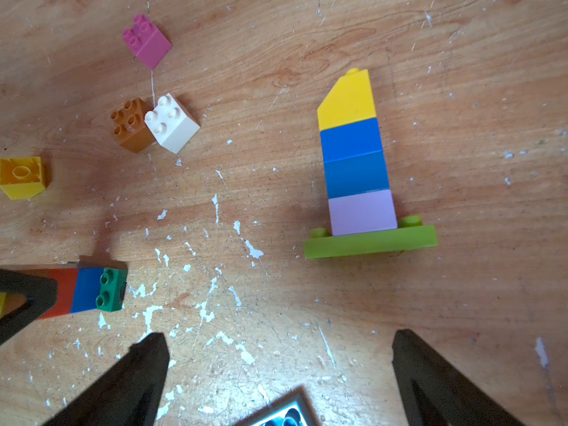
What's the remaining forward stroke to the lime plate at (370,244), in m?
0.039 m
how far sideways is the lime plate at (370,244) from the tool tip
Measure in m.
right: 0.045 m
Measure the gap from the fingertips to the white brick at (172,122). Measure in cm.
17.6 cm
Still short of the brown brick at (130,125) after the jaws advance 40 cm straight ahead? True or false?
false
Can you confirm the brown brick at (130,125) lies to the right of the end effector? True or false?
false
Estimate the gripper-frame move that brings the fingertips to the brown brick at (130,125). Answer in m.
left: 0.129 m; up: 0.055 m; forward: 0.148 m
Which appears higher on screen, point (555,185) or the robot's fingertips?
point (555,185)
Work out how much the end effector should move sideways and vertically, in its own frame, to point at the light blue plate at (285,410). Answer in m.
right: 0.003 m; down: 0.074 m
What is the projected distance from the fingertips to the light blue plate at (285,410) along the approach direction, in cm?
1.3 cm
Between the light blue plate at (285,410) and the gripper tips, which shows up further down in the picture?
the light blue plate at (285,410)
